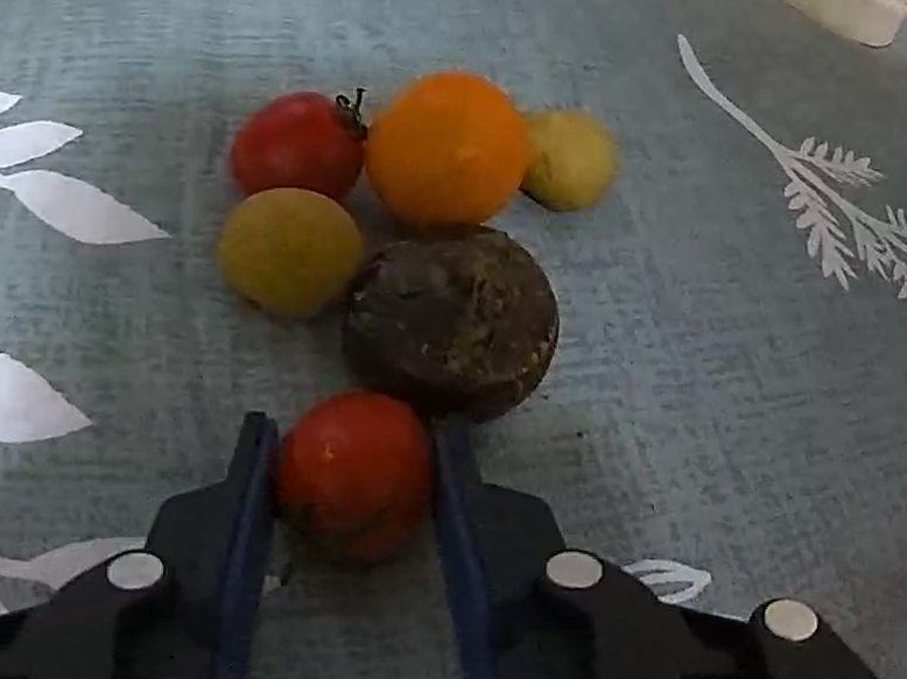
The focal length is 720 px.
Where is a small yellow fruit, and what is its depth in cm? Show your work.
Location: (569, 161)
Edges: (570, 110), (570, 211)
Apparent span = 211 − 110 = 101 px
Actual span ≈ 2.5 cm
Distance = focal length × actual span ÷ apparent span = 720 × 2.5 ÷ 101 = 17.8 cm
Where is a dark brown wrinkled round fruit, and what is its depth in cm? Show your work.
Location: (452, 320)
Edges: (361, 273), (549, 365)
Apparent span = √((549 − 361)² + (365 − 273)²) = 209 px
Actual span ≈ 3.9 cm
Distance = focal length × actual span ÷ apparent span = 720 × 3.9 ÷ 209 = 13.4 cm
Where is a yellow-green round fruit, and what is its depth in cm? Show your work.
Location: (289, 250)
Edges: (228, 213), (347, 287)
Apparent span = √((347 − 228)² + (287 − 213)²) = 140 px
Actual span ≈ 2.7 cm
Distance = focal length × actual span ÷ apparent span = 720 × 2.7 ÷ 140 = 13.9 cm
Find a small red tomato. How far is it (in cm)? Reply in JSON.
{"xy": [353, 472], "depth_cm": 10.5}
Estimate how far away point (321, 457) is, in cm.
10.7
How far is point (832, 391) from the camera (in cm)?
15.0
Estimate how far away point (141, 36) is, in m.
0.20
